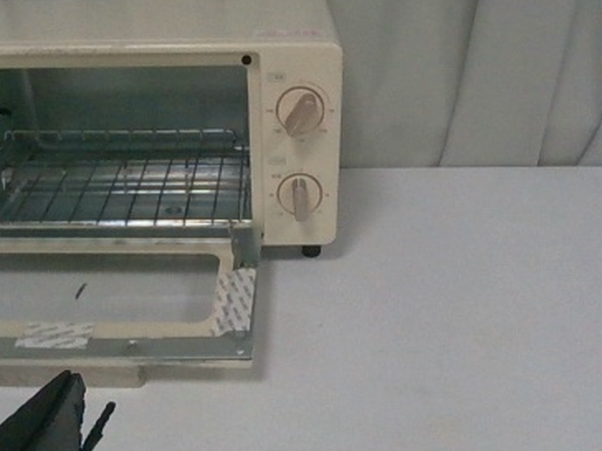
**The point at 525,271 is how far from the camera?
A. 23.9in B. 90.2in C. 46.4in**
A

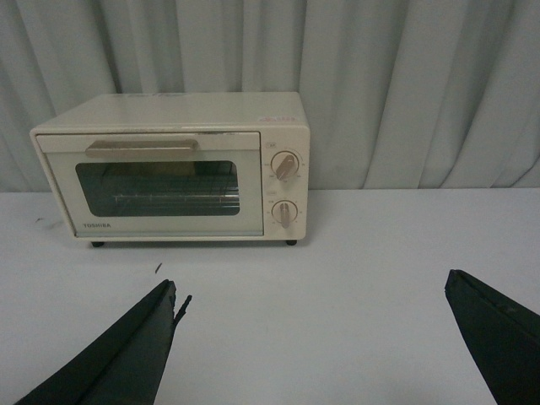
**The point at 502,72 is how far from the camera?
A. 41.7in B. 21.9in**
B

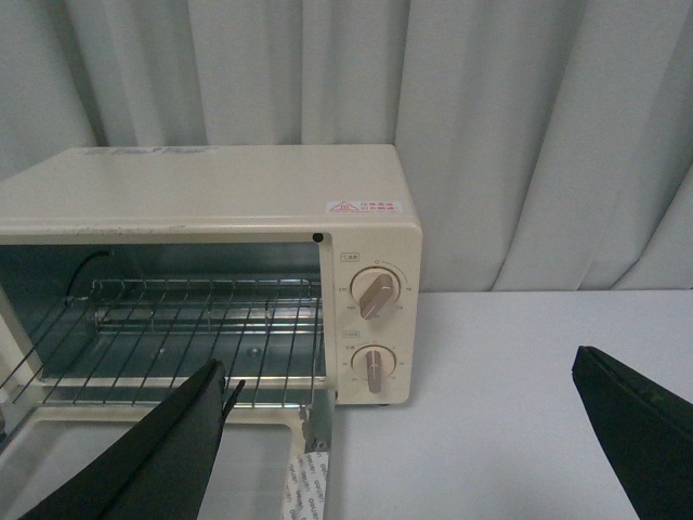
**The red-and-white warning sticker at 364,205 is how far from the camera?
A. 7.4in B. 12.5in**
B

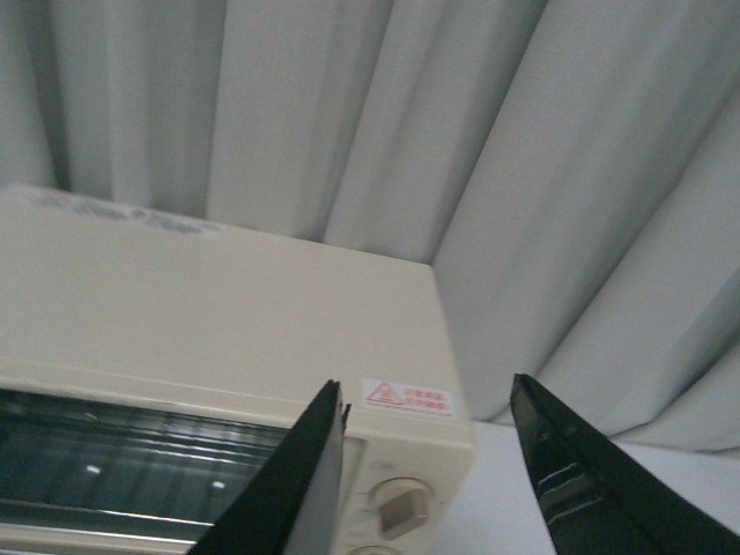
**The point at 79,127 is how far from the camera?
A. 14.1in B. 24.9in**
A

